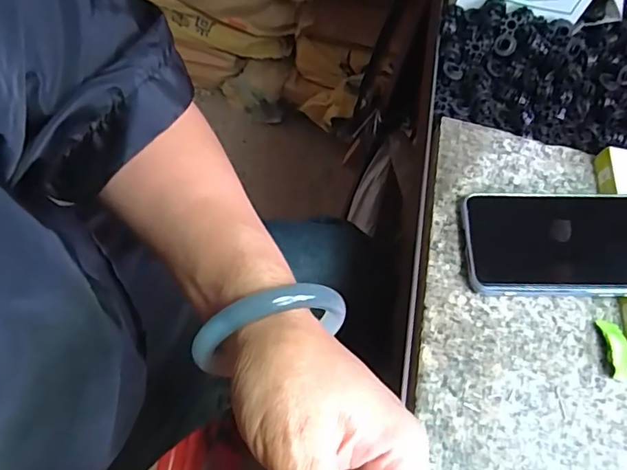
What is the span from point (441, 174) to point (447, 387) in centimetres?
15.7

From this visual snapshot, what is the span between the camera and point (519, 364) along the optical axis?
0.314 meters

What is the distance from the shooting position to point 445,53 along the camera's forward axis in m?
0.444

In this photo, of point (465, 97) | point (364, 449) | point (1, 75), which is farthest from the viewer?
point (465, 97)

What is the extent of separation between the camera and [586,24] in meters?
0.469

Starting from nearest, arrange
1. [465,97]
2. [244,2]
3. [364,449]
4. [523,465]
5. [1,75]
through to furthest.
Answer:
[364,449] < [1,75] < [523,465] < [465,97] < [244,2]

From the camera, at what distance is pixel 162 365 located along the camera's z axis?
461 mm

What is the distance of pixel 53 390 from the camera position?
0.267 meters

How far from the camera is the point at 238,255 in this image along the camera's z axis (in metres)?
0.232

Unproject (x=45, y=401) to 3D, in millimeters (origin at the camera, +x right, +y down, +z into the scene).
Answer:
(-134, 83, 265)

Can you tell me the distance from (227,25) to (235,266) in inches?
45.87

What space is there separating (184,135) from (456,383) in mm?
212

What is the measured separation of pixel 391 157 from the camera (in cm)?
81.1

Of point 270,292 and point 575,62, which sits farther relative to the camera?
point 575,62

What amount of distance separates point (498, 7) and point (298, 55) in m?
0.897

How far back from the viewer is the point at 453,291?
33.2cm

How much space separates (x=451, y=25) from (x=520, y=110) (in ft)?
0.338

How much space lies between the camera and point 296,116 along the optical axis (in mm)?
1356

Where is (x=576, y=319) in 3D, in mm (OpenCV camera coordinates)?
(176, 57, 335)

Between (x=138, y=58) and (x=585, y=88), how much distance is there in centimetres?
36.8

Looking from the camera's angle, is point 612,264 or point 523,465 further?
point 612,264

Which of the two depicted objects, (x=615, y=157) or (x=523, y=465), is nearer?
(x=523, y=465)

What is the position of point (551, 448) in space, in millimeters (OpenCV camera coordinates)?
(139, 125, 293)
